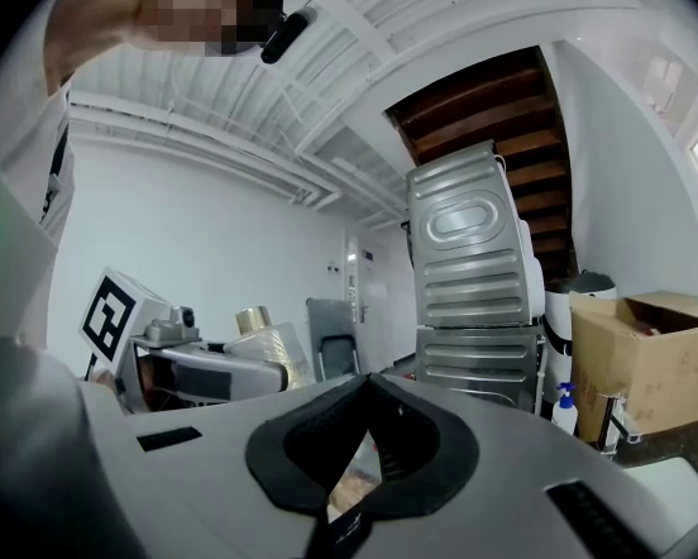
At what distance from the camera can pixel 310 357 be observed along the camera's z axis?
6.094ft

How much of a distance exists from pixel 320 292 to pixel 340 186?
1.297 metres

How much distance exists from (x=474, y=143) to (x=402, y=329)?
2839 millimetres

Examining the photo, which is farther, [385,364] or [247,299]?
[385,364]

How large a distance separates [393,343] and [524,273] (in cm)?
266.3

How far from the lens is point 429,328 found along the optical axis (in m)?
0.789

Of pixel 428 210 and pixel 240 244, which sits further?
pixel 240 244

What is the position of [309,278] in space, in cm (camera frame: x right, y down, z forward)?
(-45.0, -0.8, 213.6)

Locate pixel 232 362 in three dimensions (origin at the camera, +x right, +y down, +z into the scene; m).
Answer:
(-0.077, 0.054, 0.110)

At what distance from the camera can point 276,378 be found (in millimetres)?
117

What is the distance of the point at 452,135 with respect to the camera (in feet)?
3.817

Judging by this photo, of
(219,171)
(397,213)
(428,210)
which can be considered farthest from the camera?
(397,213)

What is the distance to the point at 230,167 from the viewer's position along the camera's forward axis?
1.519 metres

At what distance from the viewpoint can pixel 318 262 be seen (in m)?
2.257

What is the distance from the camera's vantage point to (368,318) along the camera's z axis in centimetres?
258.6

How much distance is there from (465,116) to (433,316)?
5.141 ft

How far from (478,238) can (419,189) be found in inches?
15.99

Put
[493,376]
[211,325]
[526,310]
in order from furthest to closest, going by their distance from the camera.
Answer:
[211,325]
[493,376]
[526,310]

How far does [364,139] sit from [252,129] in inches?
42.77

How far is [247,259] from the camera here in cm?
167.2

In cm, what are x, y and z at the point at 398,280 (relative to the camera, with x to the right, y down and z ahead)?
(88.7, 1.0, 329.8)

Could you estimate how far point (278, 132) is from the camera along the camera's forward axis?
5.024 ft

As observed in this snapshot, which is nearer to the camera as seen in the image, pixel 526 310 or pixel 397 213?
pixel 526 310
